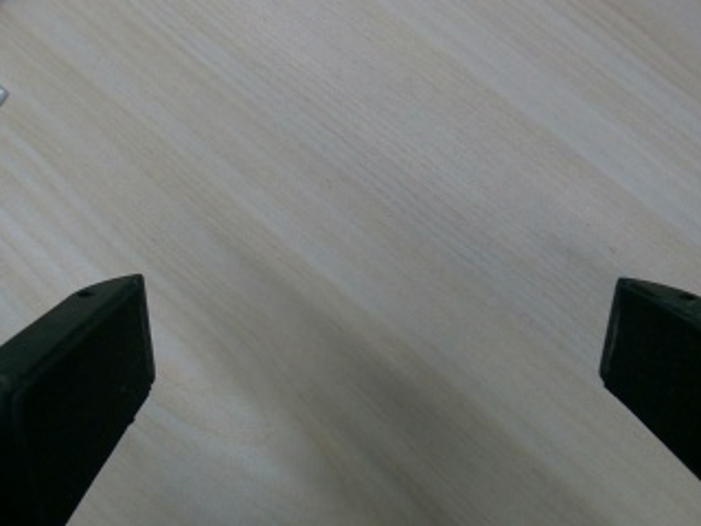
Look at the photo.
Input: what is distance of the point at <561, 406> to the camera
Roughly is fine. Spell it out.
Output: one hundred forty-three millimetres
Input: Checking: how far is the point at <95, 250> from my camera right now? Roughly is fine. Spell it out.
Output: one hundred forty-eight millimetres
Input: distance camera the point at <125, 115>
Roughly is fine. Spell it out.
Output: one hundred fifty-four millimetres
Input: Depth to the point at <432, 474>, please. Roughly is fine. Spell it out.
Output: one hundred forty millimetres
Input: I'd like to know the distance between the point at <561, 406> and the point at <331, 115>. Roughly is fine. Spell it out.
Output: one hundred fourteen millimetres
